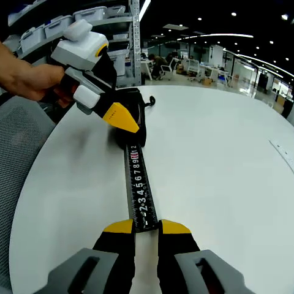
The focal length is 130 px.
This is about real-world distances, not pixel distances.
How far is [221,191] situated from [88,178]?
186 millimetres

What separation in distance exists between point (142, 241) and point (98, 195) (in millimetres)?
80

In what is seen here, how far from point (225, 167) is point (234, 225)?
0.096m

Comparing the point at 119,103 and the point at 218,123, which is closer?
the point at 119,103

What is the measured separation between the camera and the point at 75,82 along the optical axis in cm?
13.5

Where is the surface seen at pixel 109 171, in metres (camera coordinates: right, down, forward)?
(-0.053, 0.035, 0.176)

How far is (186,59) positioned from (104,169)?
15.829 ft

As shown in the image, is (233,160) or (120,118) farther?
(233,160)

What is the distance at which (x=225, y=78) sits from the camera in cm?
338.5

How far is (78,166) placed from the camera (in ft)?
0.606

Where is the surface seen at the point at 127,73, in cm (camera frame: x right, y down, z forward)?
(-18.4, -71.5, 109.8)

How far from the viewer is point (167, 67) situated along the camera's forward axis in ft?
11.238

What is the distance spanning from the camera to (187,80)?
3.587 meters

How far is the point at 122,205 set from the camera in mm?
137

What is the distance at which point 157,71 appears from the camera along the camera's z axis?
3494 millimetres

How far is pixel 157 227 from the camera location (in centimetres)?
10.4

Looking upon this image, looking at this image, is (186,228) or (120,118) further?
(120,118)
